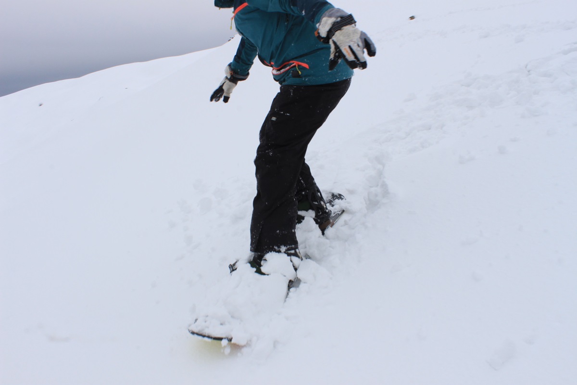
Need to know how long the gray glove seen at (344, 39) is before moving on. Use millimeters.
Around 237 mm.

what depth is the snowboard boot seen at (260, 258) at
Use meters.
Around 1.667 m.

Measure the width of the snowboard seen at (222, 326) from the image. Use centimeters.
Around 23.7 cm.

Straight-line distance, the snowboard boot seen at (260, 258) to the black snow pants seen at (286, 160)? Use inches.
Around 17.3 in.

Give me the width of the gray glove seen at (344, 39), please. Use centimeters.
Around 14.5 cm.

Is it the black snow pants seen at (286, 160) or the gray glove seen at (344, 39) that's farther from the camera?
The black snow pants.

